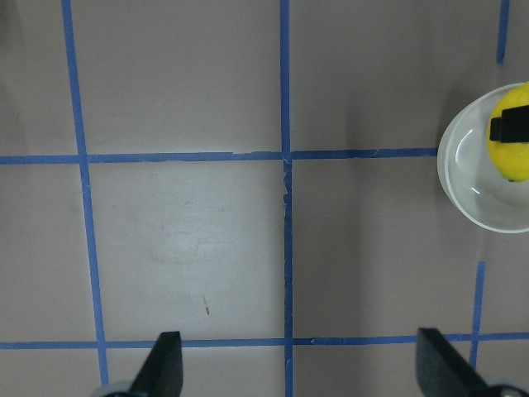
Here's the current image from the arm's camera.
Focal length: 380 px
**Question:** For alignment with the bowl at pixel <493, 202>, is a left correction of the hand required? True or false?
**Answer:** False.

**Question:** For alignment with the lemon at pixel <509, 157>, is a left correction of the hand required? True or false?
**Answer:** False.

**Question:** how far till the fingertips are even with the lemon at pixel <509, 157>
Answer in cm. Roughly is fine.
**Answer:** 23 cm.

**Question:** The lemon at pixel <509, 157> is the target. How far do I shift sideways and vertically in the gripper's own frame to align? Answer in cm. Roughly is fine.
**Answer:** Right: 22 cm; up: 7 cm.

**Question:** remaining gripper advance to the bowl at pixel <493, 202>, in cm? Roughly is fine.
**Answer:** 31 cm.

